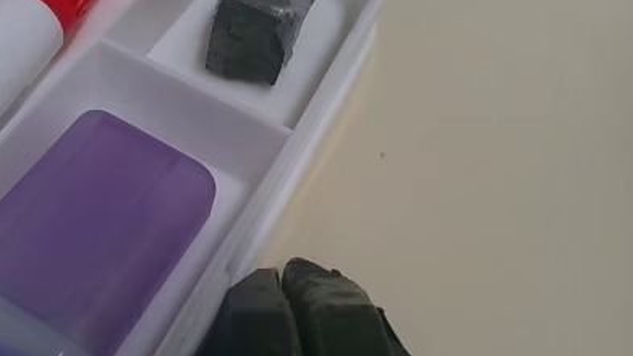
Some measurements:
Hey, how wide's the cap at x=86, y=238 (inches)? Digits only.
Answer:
1.0
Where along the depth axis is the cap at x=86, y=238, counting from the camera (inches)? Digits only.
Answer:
3.5
